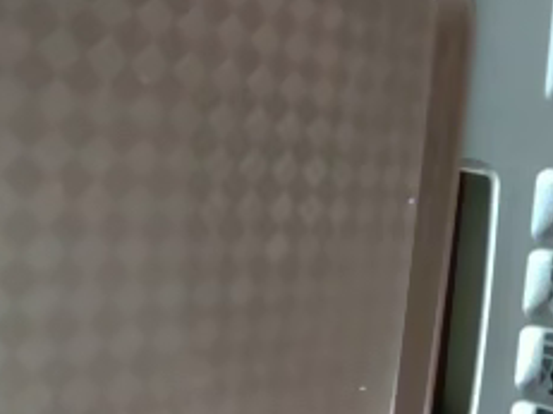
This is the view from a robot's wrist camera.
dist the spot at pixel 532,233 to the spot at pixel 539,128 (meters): 0.05
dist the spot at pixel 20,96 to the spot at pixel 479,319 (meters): 0.25
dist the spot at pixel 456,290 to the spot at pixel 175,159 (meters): 0.18
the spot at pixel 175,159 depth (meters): 0.31
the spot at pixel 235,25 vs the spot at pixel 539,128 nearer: spot at pixel 235,25
